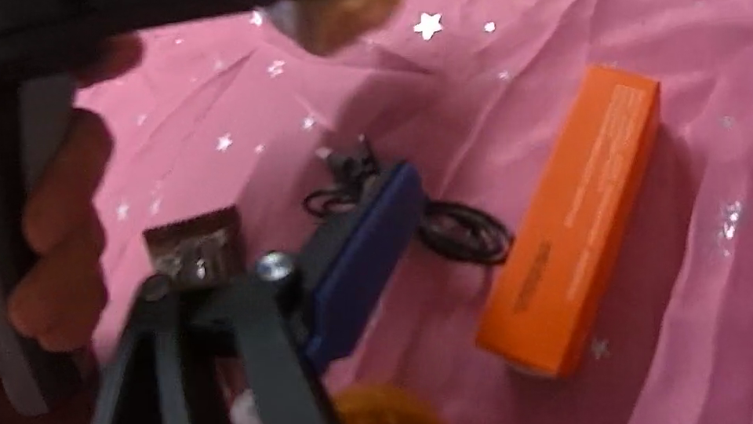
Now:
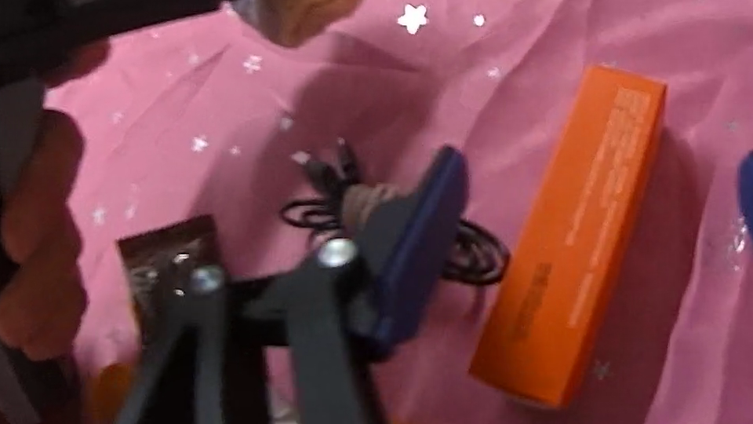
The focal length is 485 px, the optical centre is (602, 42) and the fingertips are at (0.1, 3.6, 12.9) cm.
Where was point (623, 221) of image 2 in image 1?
[619, 205]
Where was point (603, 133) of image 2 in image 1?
[600, 126]
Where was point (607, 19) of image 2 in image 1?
[609, 24]
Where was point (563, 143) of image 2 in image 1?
[564, 136]
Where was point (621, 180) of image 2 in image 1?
[616, 168]
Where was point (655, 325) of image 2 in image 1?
[649, 301]
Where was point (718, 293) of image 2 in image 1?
[708, 275]
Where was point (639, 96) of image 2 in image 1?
[634, 92]
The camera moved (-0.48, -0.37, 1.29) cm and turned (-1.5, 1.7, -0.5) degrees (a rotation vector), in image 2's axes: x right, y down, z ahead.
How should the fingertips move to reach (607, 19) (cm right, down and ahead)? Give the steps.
Match in image 1: (609, 24)
Lens distortion: small
With the camera's turn undone = (609, 24) rotated by (1.5, -1.7, 0.5) degrees = (595, 11)
Parallax in x = 595 − 607 = -12 px
Pixels from centre = 595 − 602 = -7 px
Depth = (focal length × move right − pixels from centre × move ahead) ÷ parallax = (485 × (-0.48) − (-7) × 1.29) ÷ (-12) = (-232.8 − (-9.03)) ÷ (-12) = -223.77 ÷ (-12) = 18.6 cm
Right of the camera = (x − centre x) × depth ÷ focal length = (607 − 602) × 18.6 ÷ 485 = 0.2 cm
Down from the camera = (y − centre y) × depth ÷ focal length = (19 − 42) × 18.6 ÷ 485 = -0.9 cm
From the fingertips = (right, down, depth) − fingertips = (0.2, -0.9, 18.6) − (0.1, 3.6, 12.9) = (0.1, -4.5, 5.7) cm
Is that point where the fingertips would close? no
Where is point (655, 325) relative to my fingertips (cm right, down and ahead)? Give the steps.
Match in image 1: (649, 301)
Lens distortion: too large to triangulate
Depth ≈ 11.4 cm
Right of the camera ≈ 1.4 cm
Down from the camera ≈ 7.6 cm
From the fingertips = (right, down, depth) − fingertips = (1.4, 7.6, 11.4) − (0.1, 3.6, 12.9) = (1.3, 4.0, -1.5) cm
Is that point where the fingertips would close? no
